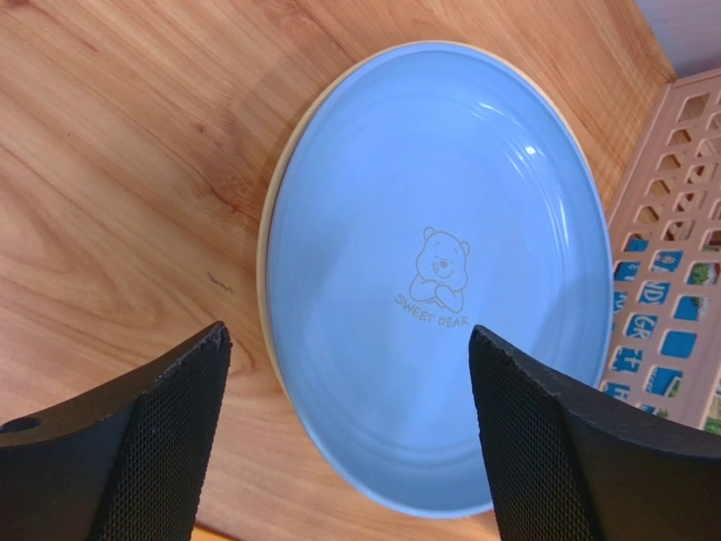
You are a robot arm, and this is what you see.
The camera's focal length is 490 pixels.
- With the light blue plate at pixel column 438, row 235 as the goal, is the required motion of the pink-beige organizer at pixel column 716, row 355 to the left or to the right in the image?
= left
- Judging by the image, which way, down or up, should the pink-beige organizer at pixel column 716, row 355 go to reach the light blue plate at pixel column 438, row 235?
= up
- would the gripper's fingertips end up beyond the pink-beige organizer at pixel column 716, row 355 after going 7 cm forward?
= Yes
